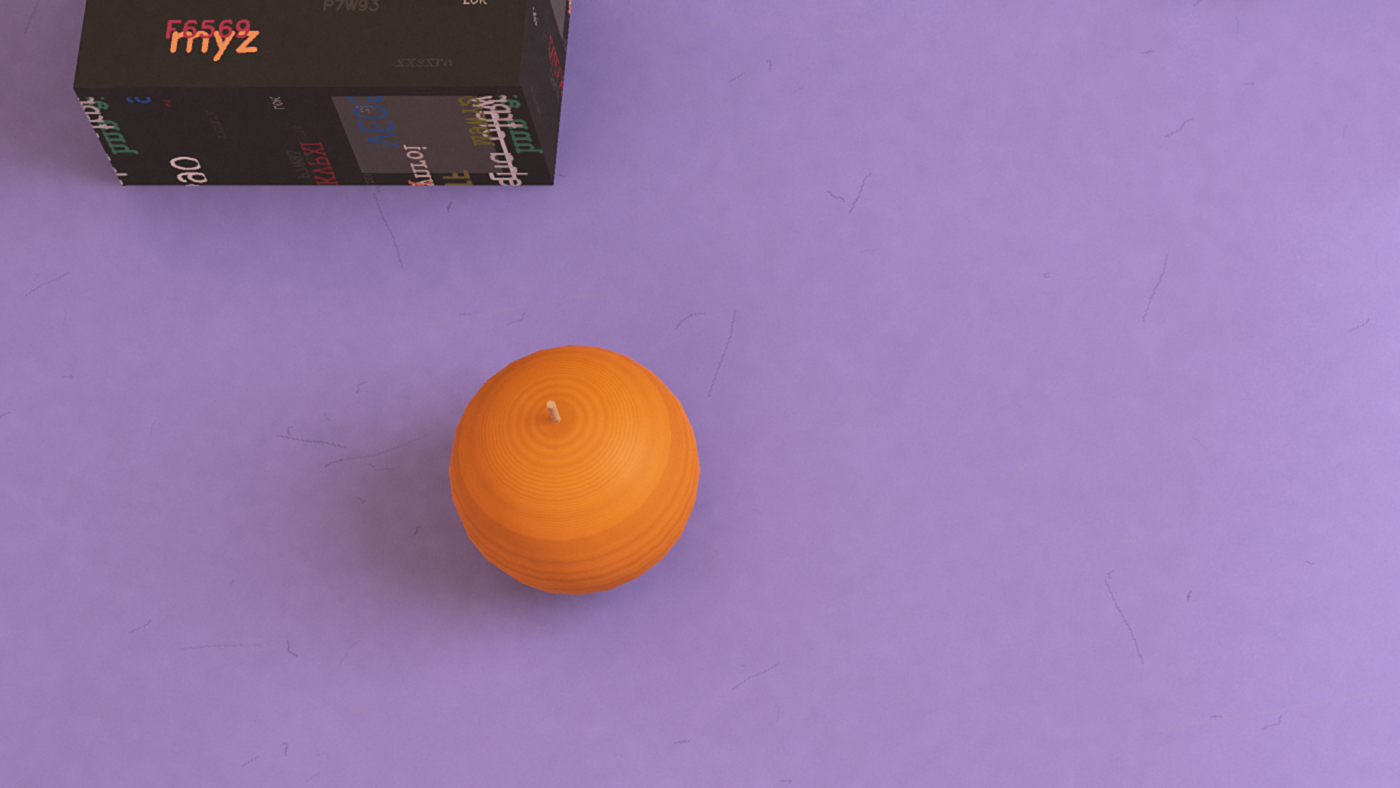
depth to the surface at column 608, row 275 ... 1.41 m.
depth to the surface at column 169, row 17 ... 1.39 m.
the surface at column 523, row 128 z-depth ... 1.39 m.
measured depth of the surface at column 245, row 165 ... 1.43 m.
